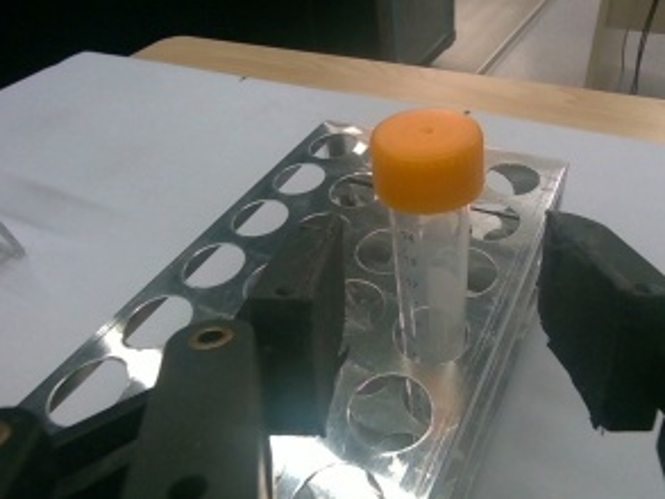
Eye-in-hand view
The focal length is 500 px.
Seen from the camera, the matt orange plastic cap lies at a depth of 0.09 metres.
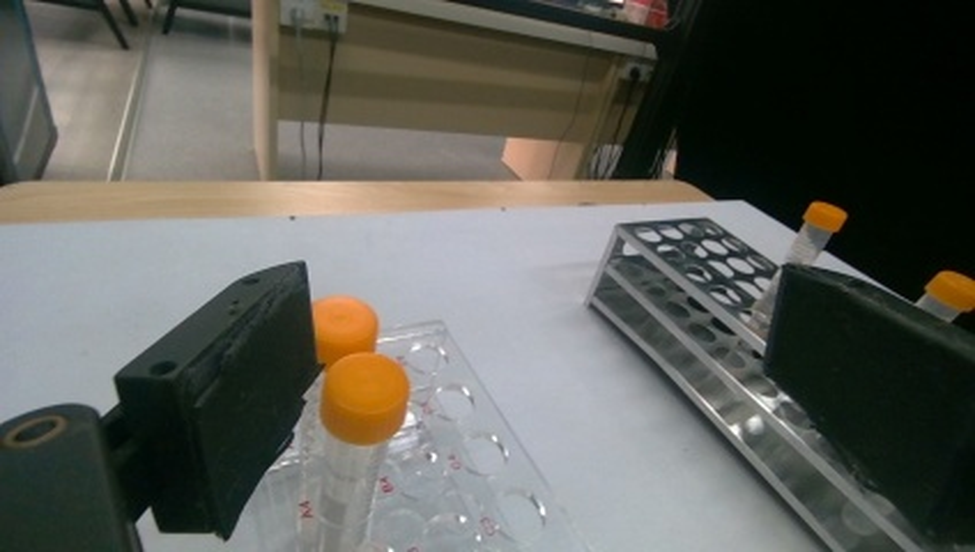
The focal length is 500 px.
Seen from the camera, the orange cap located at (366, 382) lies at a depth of 0.12 metres.
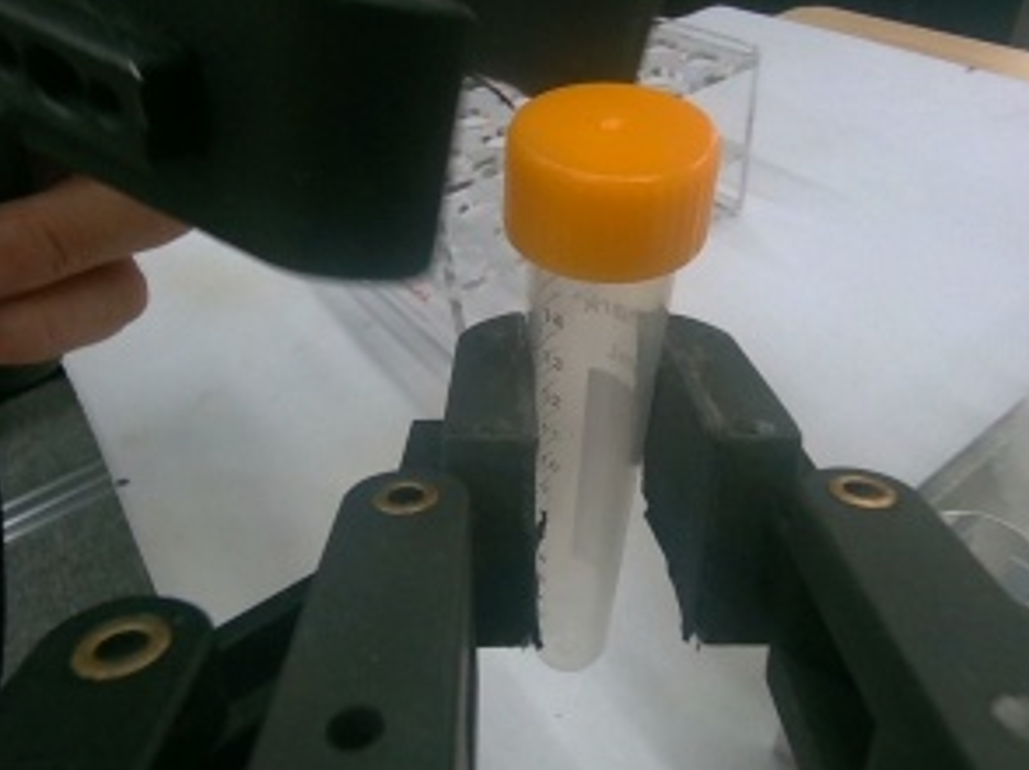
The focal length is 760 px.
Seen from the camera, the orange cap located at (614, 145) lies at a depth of 0.06 metres.
